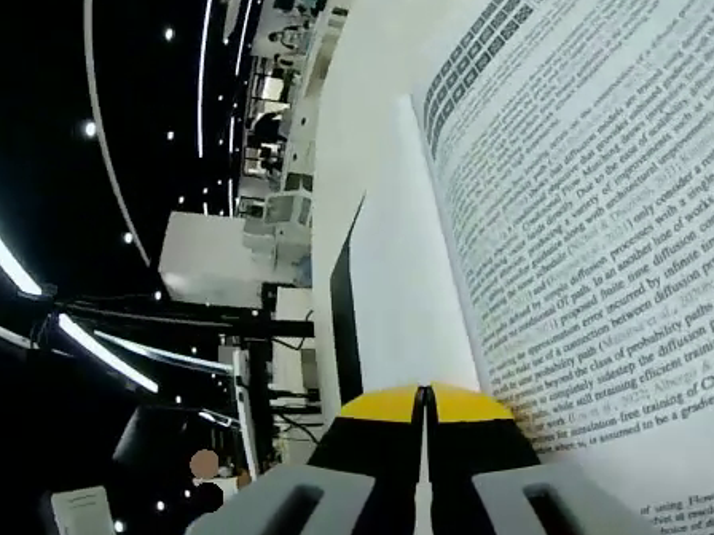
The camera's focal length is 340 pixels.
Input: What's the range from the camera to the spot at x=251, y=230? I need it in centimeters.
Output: Around 372.2 cm.
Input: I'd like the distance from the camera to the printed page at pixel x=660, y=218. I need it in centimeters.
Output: Around 4.8 cm.
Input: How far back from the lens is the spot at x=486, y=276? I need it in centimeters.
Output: Around 11.1 cm.
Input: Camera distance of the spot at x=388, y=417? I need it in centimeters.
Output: Around 8.7 cm.
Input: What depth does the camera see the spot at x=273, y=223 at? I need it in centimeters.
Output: Around 345.3 cm.
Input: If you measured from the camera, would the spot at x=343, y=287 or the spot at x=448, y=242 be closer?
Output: The spot at x=448, y=242.
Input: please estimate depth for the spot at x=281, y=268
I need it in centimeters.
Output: Around 427.5 cm.
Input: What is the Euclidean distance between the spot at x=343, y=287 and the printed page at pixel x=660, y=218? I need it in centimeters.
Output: Around 33.9 cm.
